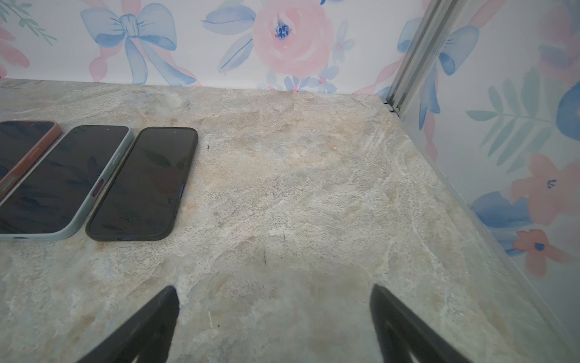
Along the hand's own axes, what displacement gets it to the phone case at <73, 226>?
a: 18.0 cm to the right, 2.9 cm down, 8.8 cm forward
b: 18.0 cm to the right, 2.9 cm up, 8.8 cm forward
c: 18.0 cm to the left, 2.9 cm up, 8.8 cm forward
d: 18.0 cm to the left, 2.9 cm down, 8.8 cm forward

d

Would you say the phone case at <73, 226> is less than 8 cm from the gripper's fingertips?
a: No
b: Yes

a

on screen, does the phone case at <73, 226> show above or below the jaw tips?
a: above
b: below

a

